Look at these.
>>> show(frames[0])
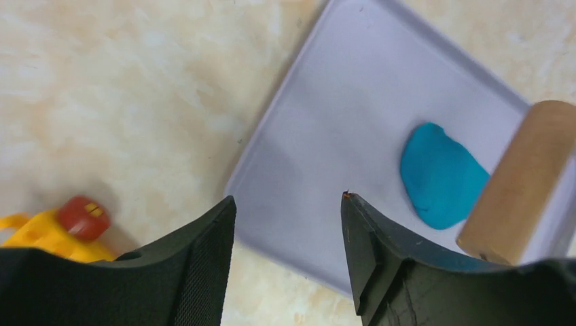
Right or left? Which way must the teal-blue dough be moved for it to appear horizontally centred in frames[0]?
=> left
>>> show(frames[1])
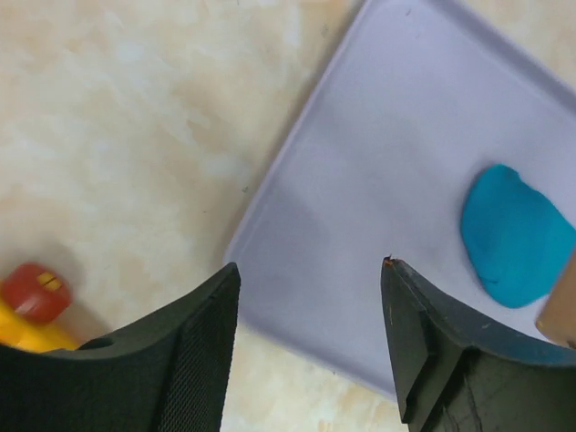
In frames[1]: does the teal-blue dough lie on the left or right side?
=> right
